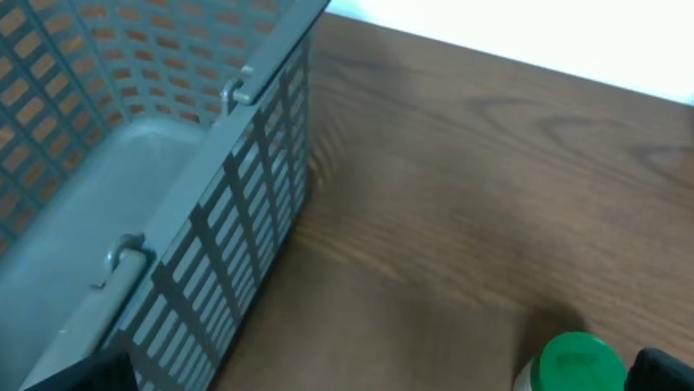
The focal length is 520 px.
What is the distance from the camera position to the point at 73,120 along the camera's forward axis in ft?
1.682

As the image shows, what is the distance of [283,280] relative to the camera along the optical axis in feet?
1.663

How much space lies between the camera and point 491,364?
1.492ft

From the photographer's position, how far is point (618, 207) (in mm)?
538

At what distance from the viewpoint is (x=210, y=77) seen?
1.597 feet

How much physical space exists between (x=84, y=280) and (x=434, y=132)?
0.393m

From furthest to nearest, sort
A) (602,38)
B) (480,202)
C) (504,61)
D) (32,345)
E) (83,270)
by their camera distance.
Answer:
(504,61)
(602,38)
(480,202)
(83,270)
(32,345)

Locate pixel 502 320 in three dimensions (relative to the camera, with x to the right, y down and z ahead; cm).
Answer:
(14.6, 11.7, 47.6)

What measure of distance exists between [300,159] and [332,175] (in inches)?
5.07

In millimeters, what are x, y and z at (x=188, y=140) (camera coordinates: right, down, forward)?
(-171, -59, 571)

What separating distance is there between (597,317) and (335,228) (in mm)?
269

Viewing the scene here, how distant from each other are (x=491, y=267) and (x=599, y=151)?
207mm

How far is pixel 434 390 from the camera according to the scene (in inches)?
17.52

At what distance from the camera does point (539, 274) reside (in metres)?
0.500

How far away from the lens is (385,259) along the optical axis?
1.689ft

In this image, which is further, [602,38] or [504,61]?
[504,61]

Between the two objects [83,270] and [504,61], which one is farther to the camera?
[504,61]

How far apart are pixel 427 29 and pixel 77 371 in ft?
2.197

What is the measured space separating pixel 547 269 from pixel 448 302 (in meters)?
0.107

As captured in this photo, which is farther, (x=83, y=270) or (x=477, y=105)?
(x=477, y=105)

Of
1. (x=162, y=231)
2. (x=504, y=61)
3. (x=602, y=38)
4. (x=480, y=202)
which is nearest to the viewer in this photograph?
(x=162, y=231)

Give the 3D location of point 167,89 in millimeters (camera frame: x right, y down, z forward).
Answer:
(-180, -107, 532)

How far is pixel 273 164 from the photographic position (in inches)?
14.66
